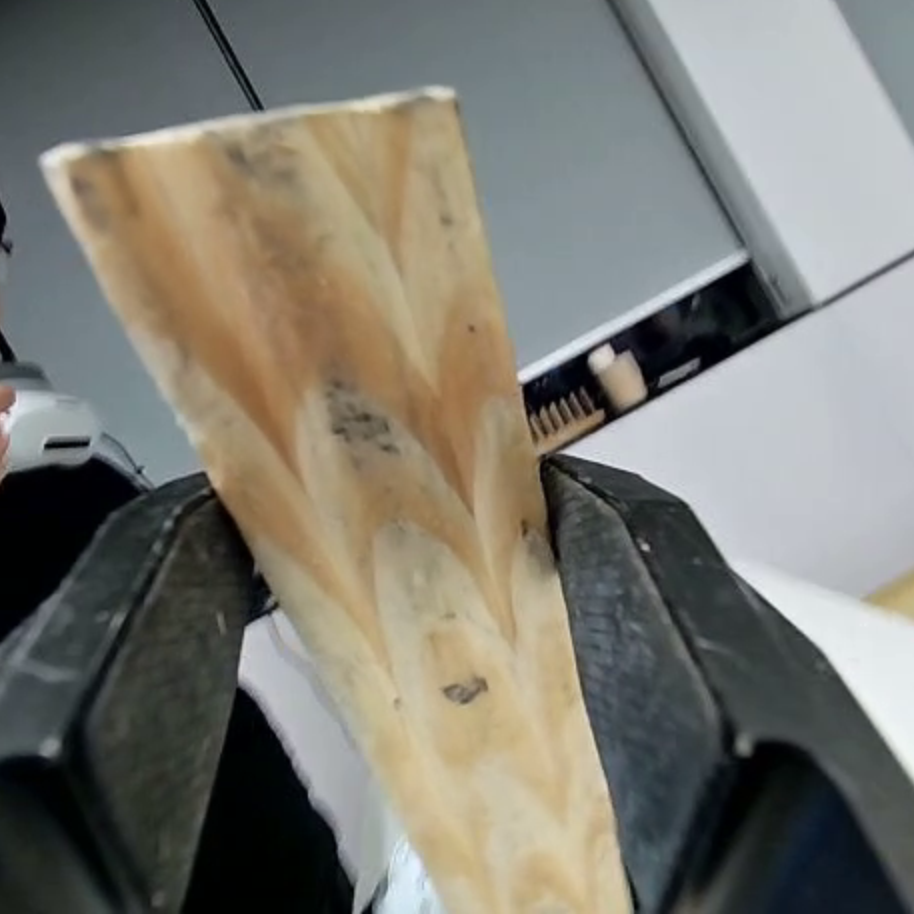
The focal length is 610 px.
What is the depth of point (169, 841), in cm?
6.3
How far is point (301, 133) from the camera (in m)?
0.067
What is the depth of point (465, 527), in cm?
8.5
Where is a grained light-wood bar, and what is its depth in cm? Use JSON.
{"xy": [339, 357], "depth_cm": 7.5}
